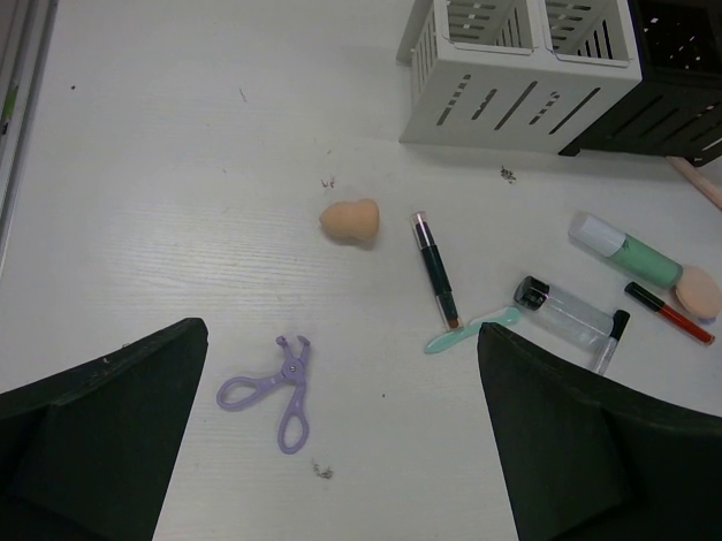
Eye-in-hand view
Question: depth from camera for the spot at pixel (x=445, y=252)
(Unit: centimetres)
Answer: 45.7 centimetres

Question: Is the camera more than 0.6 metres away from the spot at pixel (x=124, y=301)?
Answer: no

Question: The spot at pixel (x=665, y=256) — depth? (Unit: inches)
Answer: 18.5 inches

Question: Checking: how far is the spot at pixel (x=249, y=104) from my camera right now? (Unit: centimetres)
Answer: 46.6 centimetres

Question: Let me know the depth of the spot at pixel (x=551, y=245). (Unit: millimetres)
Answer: 479 millimetres

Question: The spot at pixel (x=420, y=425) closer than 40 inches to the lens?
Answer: yes

